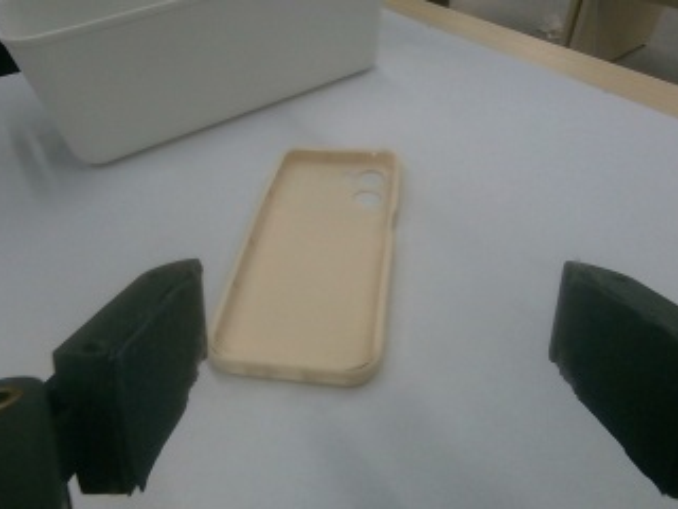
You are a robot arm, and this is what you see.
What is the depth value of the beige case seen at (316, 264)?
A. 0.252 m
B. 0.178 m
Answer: A.
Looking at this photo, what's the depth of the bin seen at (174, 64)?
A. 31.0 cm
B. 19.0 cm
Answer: A.
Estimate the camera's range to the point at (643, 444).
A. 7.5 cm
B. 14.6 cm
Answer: A.
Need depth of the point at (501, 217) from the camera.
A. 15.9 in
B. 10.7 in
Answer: B.
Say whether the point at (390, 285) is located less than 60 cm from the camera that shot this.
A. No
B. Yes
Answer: B.
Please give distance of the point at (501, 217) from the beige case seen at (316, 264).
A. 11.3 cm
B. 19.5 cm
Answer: A.
